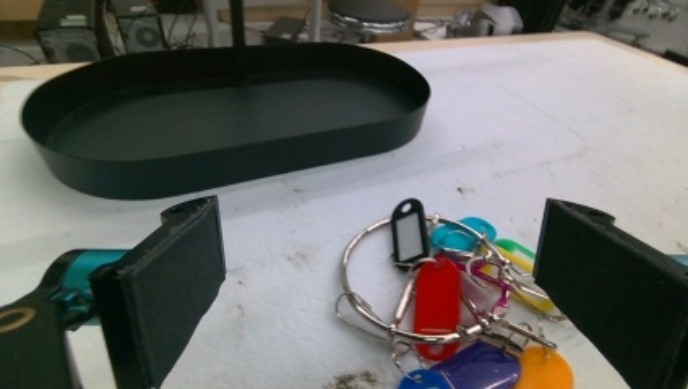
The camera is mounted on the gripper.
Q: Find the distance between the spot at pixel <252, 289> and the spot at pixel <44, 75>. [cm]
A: About 35.2 cm.
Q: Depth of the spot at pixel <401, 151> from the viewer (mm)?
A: About 279 mm.
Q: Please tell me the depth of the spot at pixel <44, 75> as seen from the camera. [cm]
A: About 35.1 cm.
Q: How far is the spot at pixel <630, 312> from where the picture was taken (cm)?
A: About 6.9 cm.
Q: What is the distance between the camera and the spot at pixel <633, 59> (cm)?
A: About 52.2 cm.
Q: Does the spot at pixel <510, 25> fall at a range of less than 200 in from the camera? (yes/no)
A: Yes.
